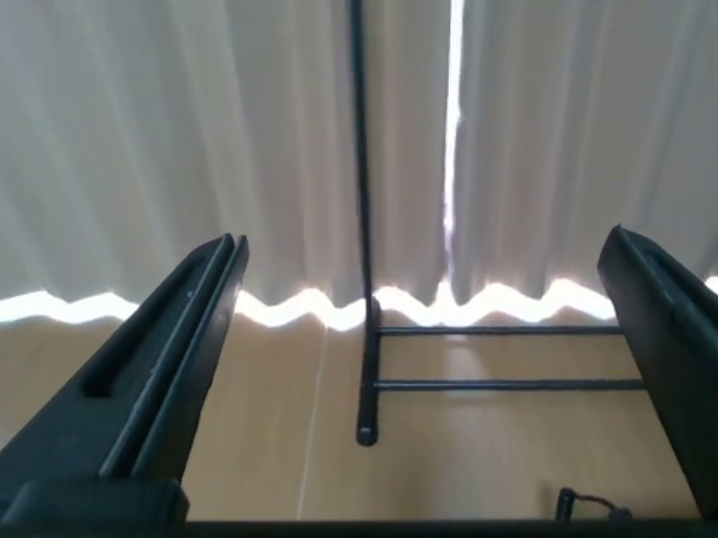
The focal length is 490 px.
> Which is closer to where the photo was taken from, the spot at pixel column 316, row 218 or the spot at pixel column 89, row 30?
The spot at pixel column 89, row 30.
> Based on this photo, what's the distance between the spot at pixel column 341, row 377 and the spot at pixel column 177, row 208 in inches?
Roughly 20.3 in.
> Out of the spot at pixel column 341, row 377 and the spot at pixel column 563, row 483, which one is the farther away?
The spot at pixel column 341, row 377.
> From this vantage point, how far off is the spot at pixel column 2, row 335 in inches?
Roughly 47.0 in.
> More than 30 in between the camera and the spot at pixel column 243, row 215?
Yes.
> distance from camera to the spot at pixel column 177, row 208 in inches?
Roughly 42.9 in.
